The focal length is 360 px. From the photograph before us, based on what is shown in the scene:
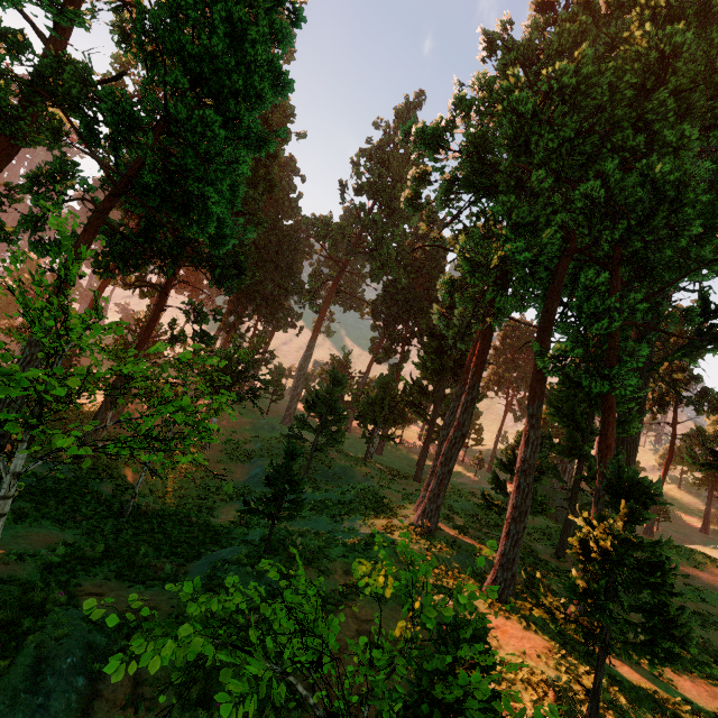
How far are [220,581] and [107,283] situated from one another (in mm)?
33567

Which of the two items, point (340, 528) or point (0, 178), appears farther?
point (0, 178)

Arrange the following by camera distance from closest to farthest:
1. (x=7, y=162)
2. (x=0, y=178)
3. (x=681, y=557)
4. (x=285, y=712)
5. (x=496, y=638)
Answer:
(x=285, y=712)
(x=496, y=638)
(x=7, y=162)
(x=681, y=557)
(x=0, y=178)

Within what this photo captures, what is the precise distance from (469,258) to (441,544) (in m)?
12.2

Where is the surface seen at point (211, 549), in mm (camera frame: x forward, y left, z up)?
(13352, 5487, -7072)

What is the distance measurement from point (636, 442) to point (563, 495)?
43.9ft

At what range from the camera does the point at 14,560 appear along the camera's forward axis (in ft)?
29.8

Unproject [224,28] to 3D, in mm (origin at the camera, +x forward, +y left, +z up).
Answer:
(12438, 4645, 11446)

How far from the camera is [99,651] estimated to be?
270 inches

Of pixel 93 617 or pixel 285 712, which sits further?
pixel 285 712

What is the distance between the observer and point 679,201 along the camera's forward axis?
37.1ft

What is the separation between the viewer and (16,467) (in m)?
6.15

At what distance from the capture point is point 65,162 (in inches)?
648

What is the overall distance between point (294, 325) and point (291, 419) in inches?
789

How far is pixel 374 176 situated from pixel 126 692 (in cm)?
4260

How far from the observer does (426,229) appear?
20.7 m

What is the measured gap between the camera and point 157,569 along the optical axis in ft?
37.4

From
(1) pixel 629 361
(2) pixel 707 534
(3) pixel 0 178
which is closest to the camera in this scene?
(1) pixel 629 361

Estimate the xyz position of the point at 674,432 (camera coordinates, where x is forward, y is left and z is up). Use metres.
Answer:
(36.38, -32.00, -7.45)

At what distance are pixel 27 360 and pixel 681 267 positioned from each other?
2334cm

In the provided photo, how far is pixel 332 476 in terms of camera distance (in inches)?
1144

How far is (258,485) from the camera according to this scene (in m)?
25.4

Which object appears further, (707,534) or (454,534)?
(707,534)
